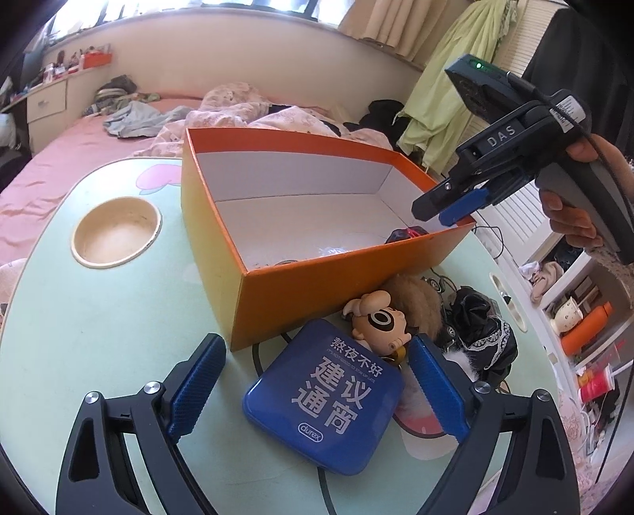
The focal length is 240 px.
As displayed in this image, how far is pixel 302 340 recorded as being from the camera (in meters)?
0.109

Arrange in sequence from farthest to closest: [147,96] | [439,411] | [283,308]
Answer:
1. [147,96]
2. [283,308]
3. [439,411]

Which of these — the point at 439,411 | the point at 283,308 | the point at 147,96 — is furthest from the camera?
the point at 147,96

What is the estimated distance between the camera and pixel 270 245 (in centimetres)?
17.0

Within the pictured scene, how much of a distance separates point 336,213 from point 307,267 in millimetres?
154

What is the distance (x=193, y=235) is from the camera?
0.415 ft

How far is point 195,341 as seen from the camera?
0.105 meters

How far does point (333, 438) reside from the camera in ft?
0.266

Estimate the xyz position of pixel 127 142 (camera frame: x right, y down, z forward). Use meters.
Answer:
(-0.581, -0.381, 0.508)

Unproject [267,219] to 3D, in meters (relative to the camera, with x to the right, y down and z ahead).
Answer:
(-0.040, -0.038, 0.187)

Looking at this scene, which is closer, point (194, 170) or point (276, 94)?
point (194, 170)

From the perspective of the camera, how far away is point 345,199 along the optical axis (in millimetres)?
252

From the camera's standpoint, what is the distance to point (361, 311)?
0.127 meters

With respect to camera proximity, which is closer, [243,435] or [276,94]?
[243,435]

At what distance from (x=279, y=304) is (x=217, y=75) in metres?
1.066

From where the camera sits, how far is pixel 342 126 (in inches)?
32.89

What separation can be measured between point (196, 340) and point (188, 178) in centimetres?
8.9

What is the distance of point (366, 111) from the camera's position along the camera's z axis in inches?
36.27

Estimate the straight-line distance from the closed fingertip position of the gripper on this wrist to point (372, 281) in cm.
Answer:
4.1

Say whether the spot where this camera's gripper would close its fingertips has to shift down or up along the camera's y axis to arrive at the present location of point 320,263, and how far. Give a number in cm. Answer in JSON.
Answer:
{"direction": "up", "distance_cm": 3.7}

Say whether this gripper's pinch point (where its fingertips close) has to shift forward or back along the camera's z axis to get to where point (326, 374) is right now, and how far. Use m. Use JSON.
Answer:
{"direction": "back", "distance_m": 0.031}

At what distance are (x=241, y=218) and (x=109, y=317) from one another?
0.388 ft

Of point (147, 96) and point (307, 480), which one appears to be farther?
point (147, 96)

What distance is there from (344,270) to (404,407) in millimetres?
85

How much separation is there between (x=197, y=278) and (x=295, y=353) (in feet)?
0.233

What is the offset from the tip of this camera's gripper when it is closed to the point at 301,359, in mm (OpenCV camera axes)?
(-8, 4, -29)

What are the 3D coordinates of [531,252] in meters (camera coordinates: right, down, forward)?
(0.649, -0.051, 0.553)
